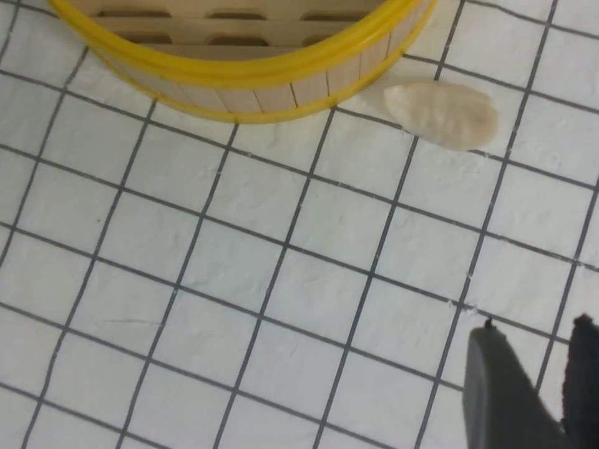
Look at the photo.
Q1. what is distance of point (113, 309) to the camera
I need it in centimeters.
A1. 30.7 centimeters from the camera.

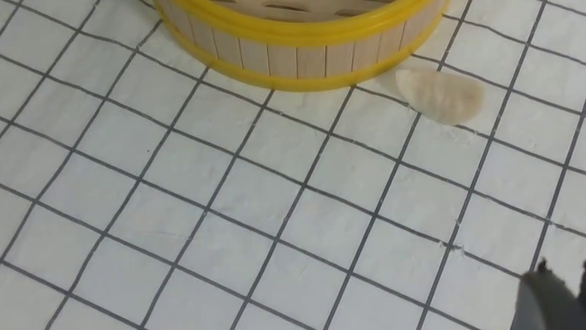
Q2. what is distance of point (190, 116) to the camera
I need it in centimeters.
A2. 44.9 centimeters from the camera.

